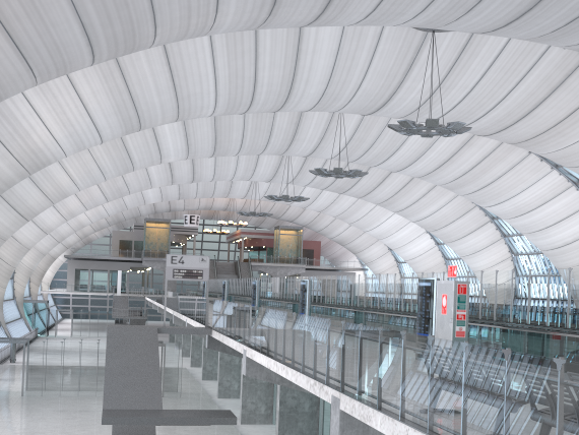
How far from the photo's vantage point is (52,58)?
29.4 metres

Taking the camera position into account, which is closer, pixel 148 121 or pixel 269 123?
pixel 148 121

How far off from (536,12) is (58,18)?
16882 millimetres

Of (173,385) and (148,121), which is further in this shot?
(173,385)

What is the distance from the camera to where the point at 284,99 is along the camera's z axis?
49218 mm

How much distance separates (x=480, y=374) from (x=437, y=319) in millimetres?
11114

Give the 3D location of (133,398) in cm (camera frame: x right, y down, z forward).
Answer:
(-452, 527, 2619)

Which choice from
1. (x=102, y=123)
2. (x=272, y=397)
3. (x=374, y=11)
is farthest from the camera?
(x=102, y=123)

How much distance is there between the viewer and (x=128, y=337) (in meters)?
30.2

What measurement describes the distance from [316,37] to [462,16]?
444 inches

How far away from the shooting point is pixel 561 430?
662cm

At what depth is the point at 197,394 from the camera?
53260 mm

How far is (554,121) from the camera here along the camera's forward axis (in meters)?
50.2

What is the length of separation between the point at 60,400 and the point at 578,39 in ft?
105

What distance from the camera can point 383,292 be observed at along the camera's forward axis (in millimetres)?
32861

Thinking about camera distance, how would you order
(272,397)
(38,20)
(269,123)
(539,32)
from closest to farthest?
(38,20)
(539,32)
(272,397)
(269,123)

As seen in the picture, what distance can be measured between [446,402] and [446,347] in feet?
1.87

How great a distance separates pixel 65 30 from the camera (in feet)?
92.2

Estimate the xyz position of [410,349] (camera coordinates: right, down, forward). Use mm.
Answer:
(1392, 1508, 10202)

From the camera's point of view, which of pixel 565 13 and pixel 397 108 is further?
pixel 397 108

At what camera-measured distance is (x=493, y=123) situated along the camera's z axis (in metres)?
51.8

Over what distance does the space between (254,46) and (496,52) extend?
1218cm

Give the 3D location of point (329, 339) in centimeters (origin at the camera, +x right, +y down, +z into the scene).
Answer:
(63, 194, 1415)
